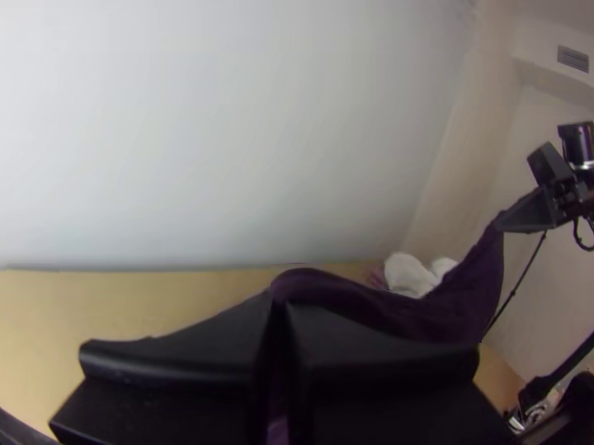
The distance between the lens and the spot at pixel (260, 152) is 68.4cm.
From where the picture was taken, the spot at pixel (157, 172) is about 56.7cm away.
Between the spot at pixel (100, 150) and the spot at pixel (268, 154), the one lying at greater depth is the spot at pixel (268, 154).
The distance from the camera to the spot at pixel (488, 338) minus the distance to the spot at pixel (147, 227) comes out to 56.6cm.
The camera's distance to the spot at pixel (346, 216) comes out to 95.7cm.
